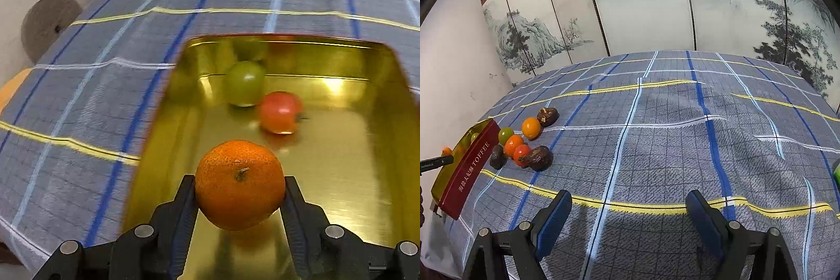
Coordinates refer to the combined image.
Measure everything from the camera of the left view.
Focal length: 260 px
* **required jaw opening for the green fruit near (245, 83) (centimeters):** 3.3
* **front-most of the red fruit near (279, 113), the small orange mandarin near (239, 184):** small orange mandarin
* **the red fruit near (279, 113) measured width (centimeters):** 3.0
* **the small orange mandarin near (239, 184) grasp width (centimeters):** 3.8
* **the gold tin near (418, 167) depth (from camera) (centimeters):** 13.6
